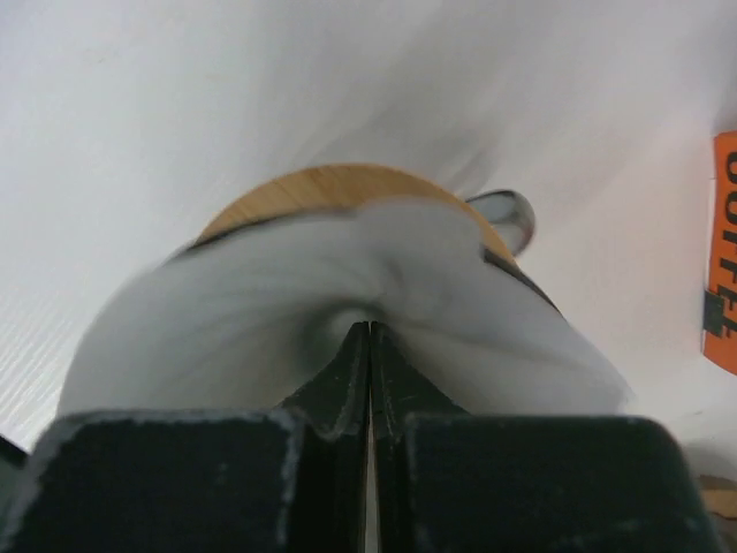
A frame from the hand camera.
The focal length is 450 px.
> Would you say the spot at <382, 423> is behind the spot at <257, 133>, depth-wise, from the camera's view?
No
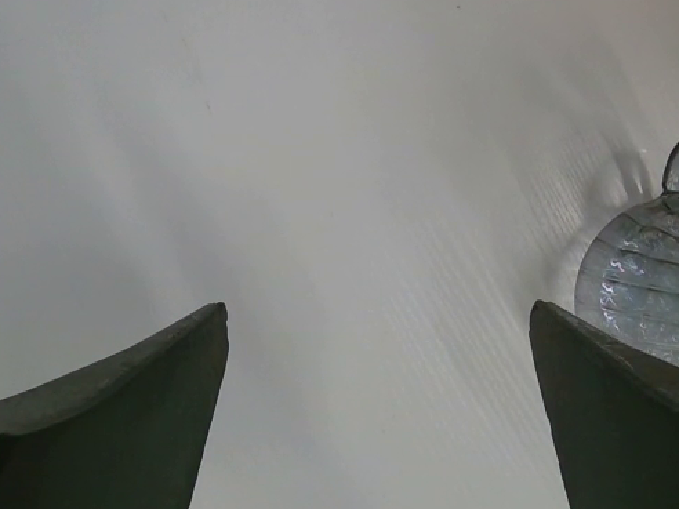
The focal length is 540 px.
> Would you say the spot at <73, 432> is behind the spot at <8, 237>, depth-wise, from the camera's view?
No
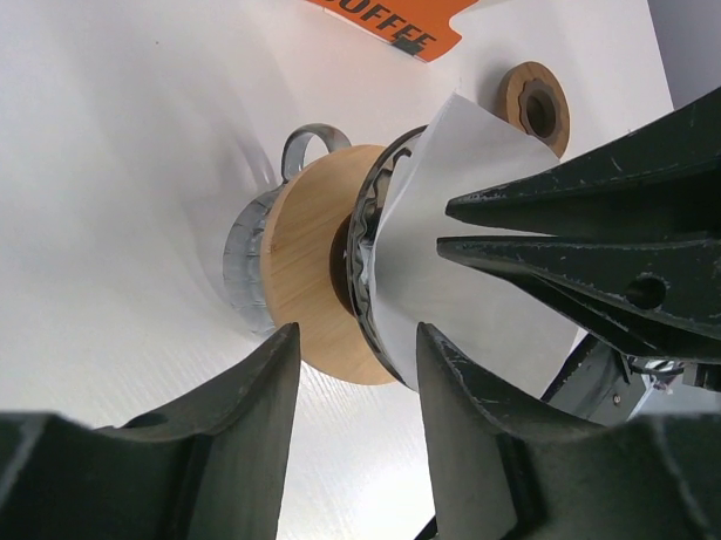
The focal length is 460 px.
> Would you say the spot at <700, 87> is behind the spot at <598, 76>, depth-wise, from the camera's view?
Yes
